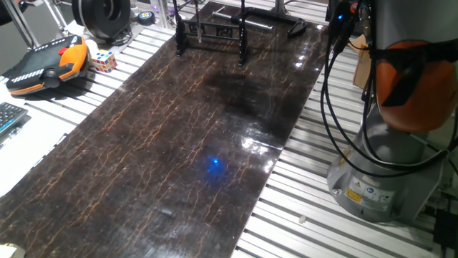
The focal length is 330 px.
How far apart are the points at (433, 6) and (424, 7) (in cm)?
1.1
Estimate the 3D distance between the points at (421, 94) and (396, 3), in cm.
13.2
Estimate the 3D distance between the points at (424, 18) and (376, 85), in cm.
11.6
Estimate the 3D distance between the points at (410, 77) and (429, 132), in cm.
9.3
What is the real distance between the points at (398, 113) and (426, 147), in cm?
8.2
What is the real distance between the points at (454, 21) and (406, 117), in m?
0.14
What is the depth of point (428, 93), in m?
0.47
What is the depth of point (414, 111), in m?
0.49
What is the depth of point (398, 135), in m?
0.52
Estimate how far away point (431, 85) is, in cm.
46.4
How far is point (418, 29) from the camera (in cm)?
45.1
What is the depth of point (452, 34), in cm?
43.9
